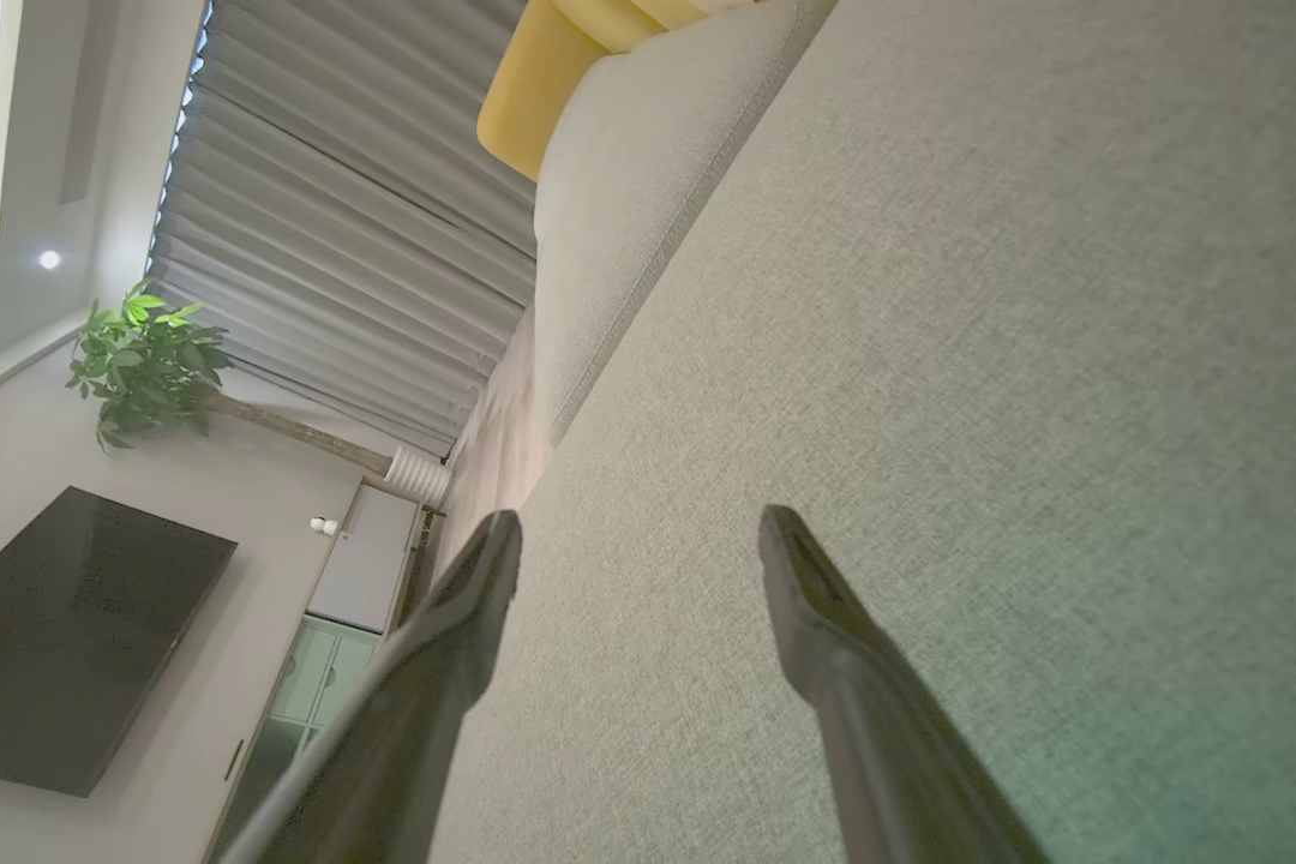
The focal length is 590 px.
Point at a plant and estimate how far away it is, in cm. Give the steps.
Pixel: (145, 359)
Opposite edges: (70, 375), (220, 348)
Apparent size = √((220 − 70)² + (375 − 348)²) = 152 px
Real size ≈ 74.9 cm
Depth = focal length × real size / apparent size = 590 × 74.9 / 152 = 290.7 cm
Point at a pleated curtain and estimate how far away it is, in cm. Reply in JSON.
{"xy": [342, 264], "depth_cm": 363.0}
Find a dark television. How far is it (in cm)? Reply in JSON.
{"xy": [43, 636], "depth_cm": 204.7}
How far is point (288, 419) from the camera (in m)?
3.50
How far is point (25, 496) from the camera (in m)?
2.49
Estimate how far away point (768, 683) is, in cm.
17.6
